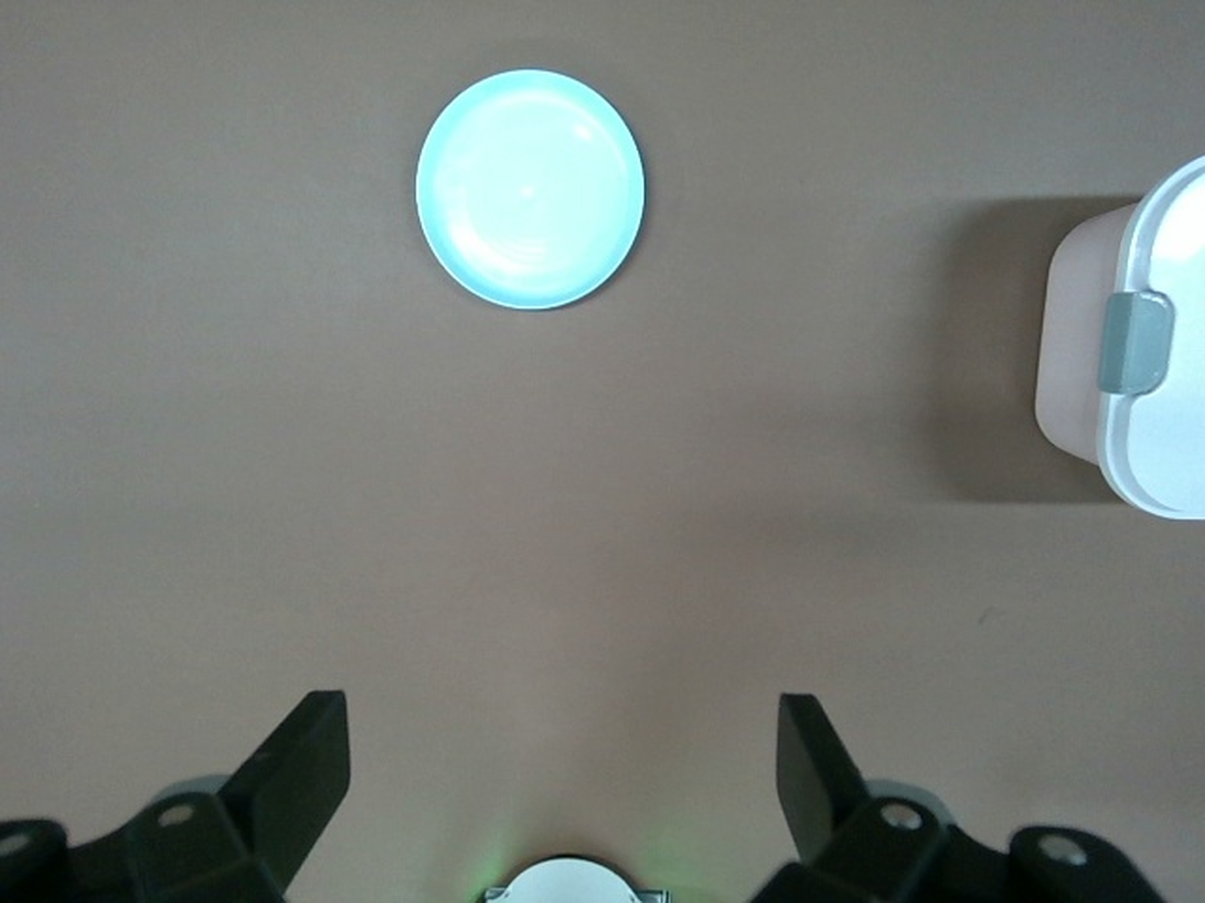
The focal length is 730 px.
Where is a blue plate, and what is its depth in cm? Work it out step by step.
Position in the image: (530, 187)
Endpoints: (448, 107), (613, 272)
Apparent size = √((613 − 448)² + (272 − 107)²) = 233 px
Physical size ≈ 18.5 cm
Distance = focal length × physical size ÷ apparent size = 730 × 18.5 ÷ 233 = 58.0 cm
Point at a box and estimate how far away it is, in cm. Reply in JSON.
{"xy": [1140, 358], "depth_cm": 46.4}
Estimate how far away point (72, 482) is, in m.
0.66
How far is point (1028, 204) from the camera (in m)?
0.59
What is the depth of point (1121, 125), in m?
0.58
